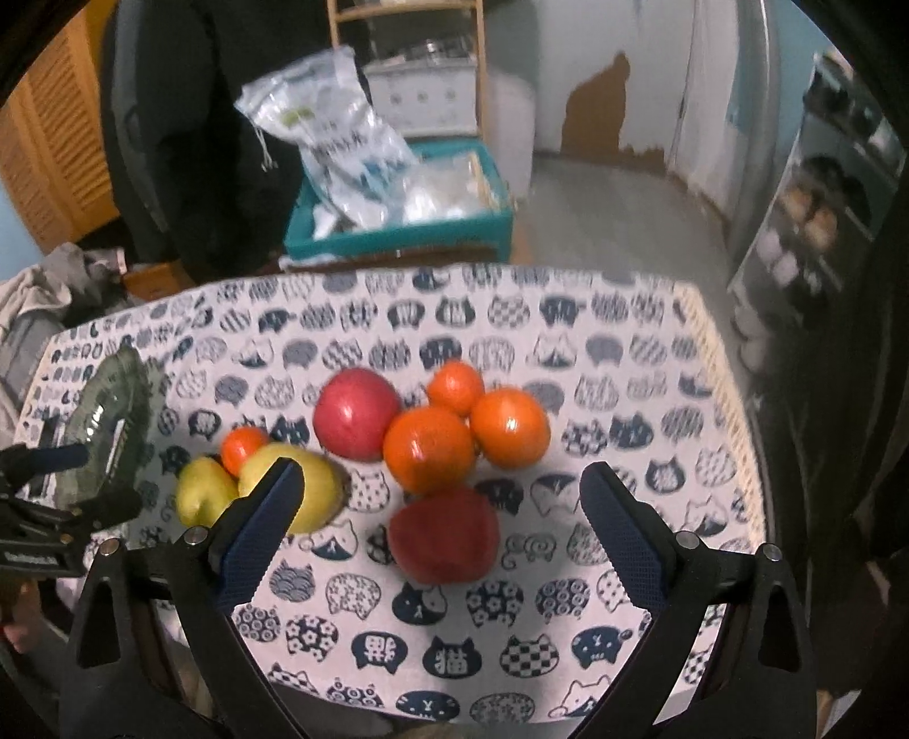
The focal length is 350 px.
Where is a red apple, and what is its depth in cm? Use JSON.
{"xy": [358, 403], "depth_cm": 24.6}
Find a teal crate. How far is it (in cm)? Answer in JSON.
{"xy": [490, 229], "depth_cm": 48.4}
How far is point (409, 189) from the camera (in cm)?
49.3
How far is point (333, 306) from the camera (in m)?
0.36
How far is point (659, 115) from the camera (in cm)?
104.0
